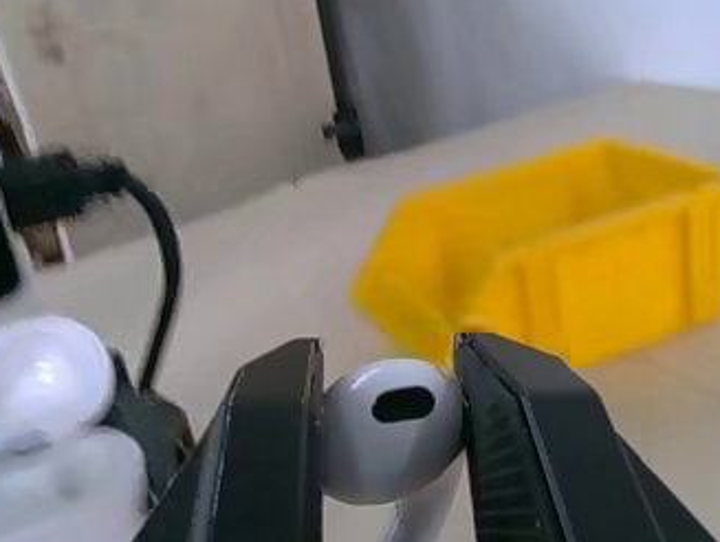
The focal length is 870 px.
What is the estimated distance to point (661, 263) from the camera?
1.378ft

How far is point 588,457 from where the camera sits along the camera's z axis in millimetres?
70

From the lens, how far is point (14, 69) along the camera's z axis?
1006 mm

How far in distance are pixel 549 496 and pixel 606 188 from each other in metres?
0.475

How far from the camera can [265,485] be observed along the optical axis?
6.7 cm

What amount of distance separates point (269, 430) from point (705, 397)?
1.214 ft

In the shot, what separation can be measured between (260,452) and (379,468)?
0.024 m

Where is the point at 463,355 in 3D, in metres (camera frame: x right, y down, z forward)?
(0.011, 0.010, 0.097)

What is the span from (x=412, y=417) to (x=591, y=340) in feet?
1.143

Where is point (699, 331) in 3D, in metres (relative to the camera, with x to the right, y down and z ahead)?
(0.176, 0.032, 0.451)

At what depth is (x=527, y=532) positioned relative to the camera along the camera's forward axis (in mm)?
68

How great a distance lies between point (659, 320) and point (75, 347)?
337 mm

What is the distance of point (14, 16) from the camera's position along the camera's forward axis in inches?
38.98

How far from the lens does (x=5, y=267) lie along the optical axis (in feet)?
0.621

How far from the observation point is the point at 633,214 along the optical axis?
1.308 ft

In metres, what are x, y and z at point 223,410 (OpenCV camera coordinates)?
(-0.012, 0.013, 0.077)

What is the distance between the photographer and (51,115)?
1.031m
